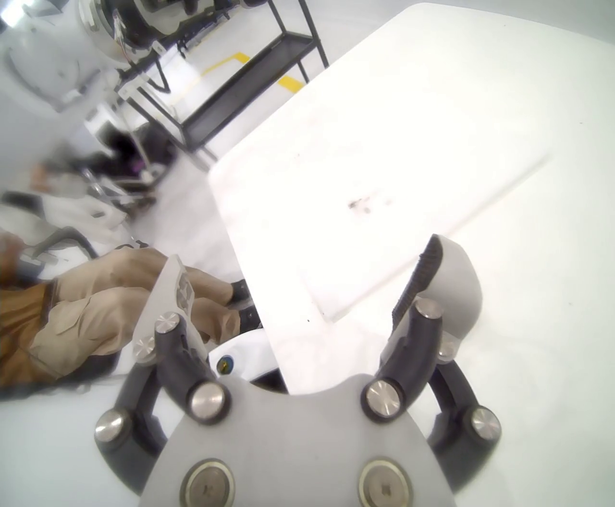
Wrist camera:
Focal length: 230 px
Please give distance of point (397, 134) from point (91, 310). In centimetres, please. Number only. 86.4
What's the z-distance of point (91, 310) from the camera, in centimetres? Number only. 61.1
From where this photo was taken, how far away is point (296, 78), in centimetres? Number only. 162.9
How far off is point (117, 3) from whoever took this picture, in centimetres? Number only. 18.4
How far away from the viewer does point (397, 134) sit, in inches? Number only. 13.1
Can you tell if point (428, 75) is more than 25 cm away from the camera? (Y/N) Y
